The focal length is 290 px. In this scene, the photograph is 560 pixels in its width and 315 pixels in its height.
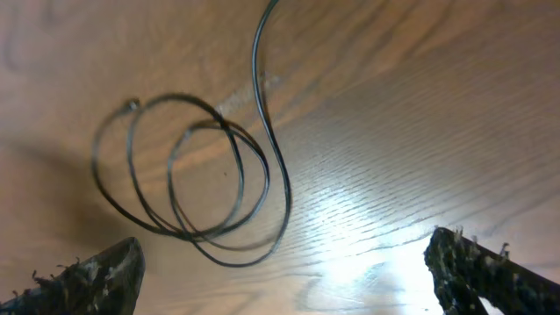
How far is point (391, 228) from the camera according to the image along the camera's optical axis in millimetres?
291

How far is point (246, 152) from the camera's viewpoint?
0.317 meters

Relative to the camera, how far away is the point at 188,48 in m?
0.301

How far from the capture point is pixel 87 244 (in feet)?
1.503

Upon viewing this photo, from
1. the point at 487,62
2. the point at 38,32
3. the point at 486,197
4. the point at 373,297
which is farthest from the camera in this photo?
the point at 38,32

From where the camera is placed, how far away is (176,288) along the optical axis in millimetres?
421

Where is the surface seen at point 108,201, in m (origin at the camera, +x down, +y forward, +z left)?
(0.064, 0.412, 0.251)

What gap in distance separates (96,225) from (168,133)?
0.732ft

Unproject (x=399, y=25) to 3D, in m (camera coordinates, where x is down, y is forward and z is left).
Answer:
(-0.109, 0.235, -0.099)

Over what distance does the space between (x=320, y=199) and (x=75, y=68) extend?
346 mm

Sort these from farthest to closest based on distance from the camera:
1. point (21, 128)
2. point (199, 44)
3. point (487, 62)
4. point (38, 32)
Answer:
1. point (21, 128)
2. point (38, 32)
3. point (199, 44)
4. point (487, 62)

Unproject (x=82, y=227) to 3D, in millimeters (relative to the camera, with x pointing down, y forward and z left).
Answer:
(112, 449, 315)

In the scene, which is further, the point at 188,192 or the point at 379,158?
the point at 188,192

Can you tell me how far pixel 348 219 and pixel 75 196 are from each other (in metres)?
0.408

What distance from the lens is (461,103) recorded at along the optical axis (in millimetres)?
238

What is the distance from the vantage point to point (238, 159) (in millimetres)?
321

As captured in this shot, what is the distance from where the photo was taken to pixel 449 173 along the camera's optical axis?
0.258 meters

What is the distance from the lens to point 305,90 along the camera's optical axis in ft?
0.905

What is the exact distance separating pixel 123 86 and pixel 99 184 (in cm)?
15.8

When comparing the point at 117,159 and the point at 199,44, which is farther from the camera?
the point at 117,159

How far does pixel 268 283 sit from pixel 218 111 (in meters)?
0.225

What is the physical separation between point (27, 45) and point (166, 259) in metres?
0.344

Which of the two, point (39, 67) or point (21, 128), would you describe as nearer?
point (39, 67)
